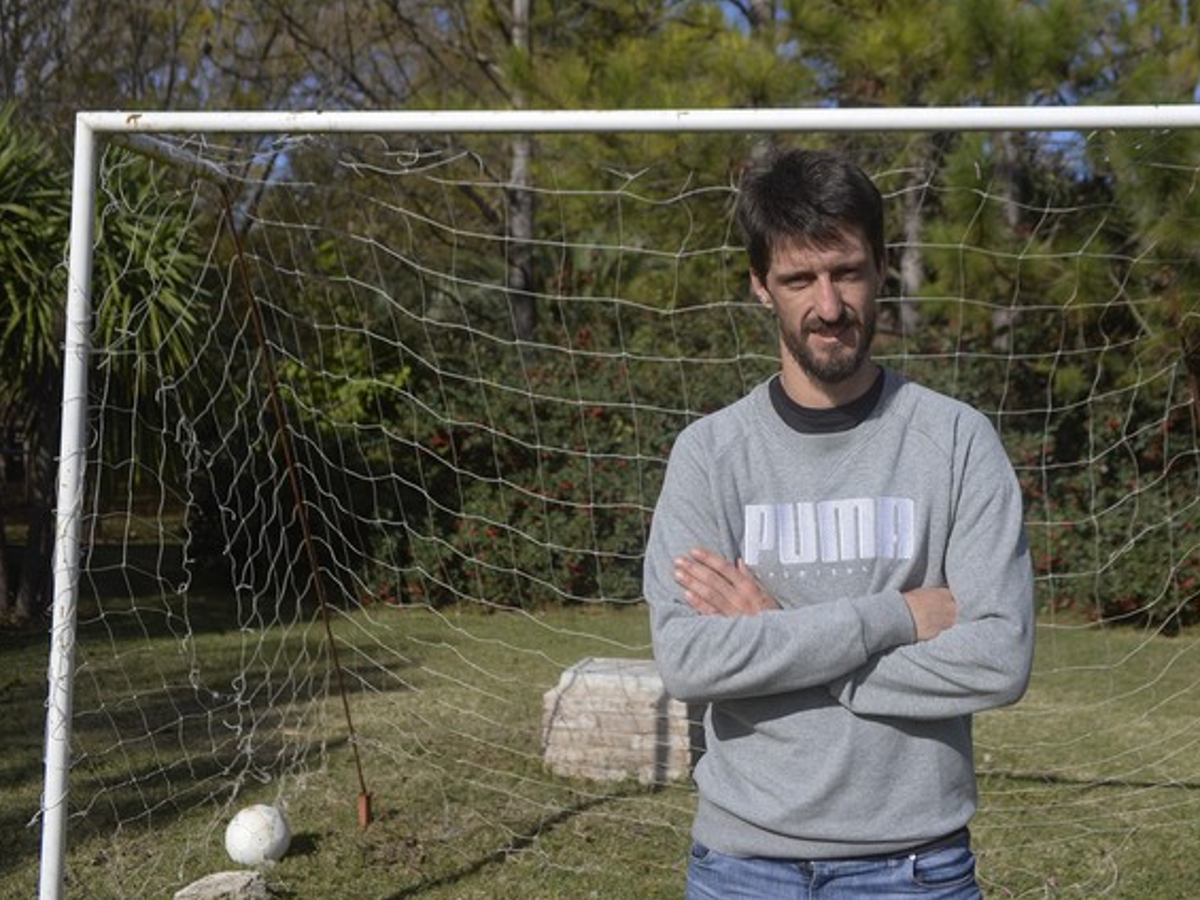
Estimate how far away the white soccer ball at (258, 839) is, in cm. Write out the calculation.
Endpoints: (224, 836), (291, 836)
Physical size ≈ 20.6 cm
Size in pixels = 291 − 224 = 67 px
Focal length ≈ 1340 px
Depth = focal length × physical size ÷ size in pixels = 1340 × 20.6 ÷ 67 = 412.0 cm
